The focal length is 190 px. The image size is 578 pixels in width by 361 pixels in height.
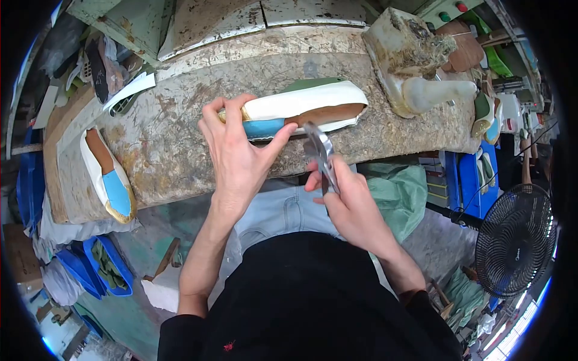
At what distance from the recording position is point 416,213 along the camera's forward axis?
30.34 inches

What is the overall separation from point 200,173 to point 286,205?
0.845 ft

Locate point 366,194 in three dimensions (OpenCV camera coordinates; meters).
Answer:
(0.107, 0.016, 0.218)

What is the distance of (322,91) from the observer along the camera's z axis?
229 millimetres

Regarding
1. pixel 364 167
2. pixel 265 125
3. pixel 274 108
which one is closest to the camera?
pixel 274 108

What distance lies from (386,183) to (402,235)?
25.6cm

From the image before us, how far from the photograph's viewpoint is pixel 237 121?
21.7 centimetres

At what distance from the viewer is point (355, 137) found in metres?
0.315

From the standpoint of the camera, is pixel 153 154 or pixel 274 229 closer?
pixel 153 154

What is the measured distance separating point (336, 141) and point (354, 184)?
12.3 centimetres

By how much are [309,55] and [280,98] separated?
0.150 metres

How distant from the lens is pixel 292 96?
0.226m

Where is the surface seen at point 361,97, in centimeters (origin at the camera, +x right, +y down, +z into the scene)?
(12.2, -13.0, 24.6)

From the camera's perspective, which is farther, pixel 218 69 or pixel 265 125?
pixel 218 69

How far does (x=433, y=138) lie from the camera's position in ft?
1.062

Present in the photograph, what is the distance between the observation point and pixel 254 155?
23.6 centimetres

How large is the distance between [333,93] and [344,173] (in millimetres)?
113

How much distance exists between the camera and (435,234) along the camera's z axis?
1208mm

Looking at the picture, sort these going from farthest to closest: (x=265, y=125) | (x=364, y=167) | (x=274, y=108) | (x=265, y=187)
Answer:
(x=364, y=167) > (x=265, y=187) > (x=265, y=125) > (x=274, y=108)

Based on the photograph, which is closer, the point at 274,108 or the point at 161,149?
the point at 274,108

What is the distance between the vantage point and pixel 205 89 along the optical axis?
285 mm

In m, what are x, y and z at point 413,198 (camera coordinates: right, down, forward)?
(0.619, 0.075, 0.710)

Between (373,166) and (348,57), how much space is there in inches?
24.60
